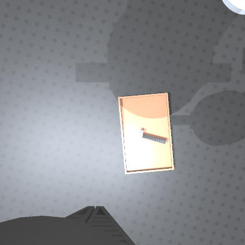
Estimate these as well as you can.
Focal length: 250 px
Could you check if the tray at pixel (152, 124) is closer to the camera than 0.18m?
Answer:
no
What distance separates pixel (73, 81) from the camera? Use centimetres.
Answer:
About 42.1cm.
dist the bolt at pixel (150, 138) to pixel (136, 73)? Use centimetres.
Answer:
Somewhere around 10.9cm.
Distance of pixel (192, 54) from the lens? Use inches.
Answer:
Pixel (192, 54) sits about 15.9in away.
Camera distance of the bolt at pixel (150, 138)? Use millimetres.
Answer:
Estimated at 401mm.
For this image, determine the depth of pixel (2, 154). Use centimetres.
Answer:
43.5cm, roughly.
